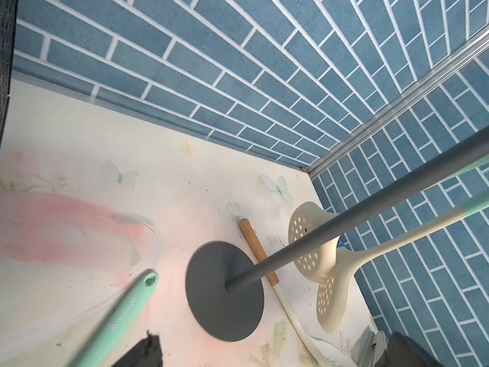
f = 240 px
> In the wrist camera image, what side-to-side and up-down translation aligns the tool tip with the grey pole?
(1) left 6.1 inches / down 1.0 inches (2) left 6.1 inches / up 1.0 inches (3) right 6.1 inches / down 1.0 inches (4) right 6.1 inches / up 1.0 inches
(4)
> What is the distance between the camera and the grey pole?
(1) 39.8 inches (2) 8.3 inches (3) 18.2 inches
(2)
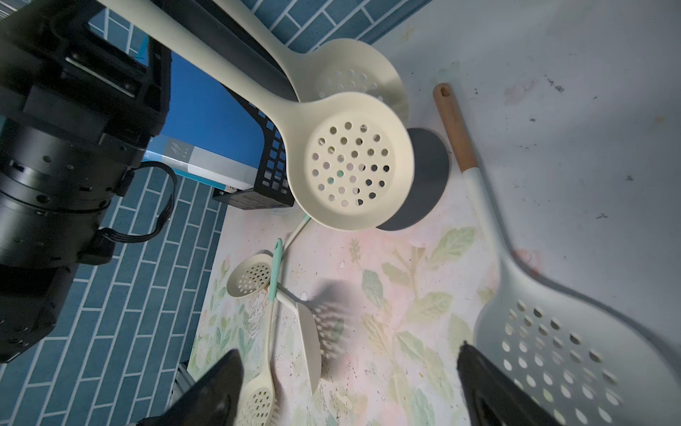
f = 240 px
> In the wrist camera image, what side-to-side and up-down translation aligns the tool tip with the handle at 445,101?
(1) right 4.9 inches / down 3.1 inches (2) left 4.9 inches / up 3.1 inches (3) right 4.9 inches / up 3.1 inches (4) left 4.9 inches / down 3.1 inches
(3)
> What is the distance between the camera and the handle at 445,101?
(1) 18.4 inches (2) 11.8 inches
(2)
